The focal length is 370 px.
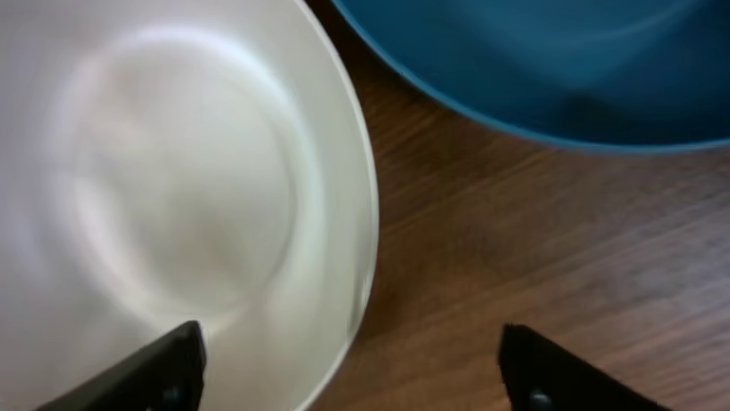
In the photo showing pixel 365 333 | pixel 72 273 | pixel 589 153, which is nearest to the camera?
pixel 589 153

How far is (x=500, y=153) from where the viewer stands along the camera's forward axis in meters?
0.148

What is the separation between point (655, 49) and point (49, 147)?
0.269 m

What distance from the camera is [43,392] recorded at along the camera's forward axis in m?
0.161

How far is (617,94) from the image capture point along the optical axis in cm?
13.6

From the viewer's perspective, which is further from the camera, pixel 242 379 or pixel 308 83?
pixel 242 379

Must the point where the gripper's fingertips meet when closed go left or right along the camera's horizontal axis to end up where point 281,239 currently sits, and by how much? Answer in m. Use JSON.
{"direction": "left", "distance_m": 0.036}

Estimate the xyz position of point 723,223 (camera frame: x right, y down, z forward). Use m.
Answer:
(0.136, 0.007, 0.138)

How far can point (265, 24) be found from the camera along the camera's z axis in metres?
0.154

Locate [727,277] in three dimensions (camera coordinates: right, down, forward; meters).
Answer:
(0.140, 0.028, 0.141)

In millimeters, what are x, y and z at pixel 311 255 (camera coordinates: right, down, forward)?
(-22, 23, 166)

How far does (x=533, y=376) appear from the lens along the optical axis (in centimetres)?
7.9

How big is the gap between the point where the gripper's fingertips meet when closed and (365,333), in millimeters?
77

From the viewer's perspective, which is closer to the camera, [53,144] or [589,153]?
[589,153]

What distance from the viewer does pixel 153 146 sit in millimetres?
173

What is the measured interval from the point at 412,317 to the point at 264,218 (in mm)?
80

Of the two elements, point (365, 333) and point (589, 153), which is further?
point (365, 333)

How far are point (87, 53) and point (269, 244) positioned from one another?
0.125m

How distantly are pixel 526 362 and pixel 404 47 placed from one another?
106 millimetres

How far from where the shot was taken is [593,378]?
6.5cm

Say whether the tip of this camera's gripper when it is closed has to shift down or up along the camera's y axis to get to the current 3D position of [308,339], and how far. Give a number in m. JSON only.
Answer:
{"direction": "down", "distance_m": 0.023}

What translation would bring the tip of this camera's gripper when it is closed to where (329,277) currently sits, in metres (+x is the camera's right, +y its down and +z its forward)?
(-0.014, -0.003, 0.065)

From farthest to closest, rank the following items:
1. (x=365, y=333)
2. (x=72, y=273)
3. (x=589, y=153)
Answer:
(x=72, y=273) > (x=365, y=333) > (x=589, y=153)

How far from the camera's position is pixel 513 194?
0.149 m

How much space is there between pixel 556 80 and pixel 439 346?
4.69 inches

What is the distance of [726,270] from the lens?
14.0 centimetres

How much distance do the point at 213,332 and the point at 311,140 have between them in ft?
0.347
